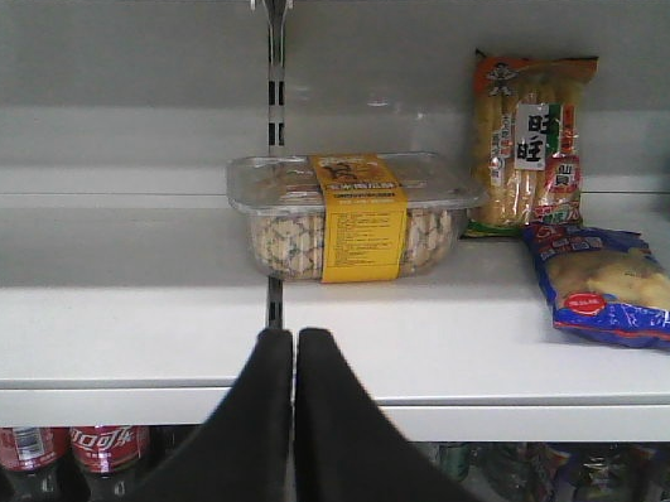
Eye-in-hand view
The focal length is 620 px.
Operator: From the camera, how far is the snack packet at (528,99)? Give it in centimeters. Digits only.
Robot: 67.0
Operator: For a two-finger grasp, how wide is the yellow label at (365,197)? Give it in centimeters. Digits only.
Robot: 7.1
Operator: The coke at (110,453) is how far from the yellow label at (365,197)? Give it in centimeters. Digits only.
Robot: 35.6
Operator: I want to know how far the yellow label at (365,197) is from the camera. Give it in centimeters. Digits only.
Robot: 55.5
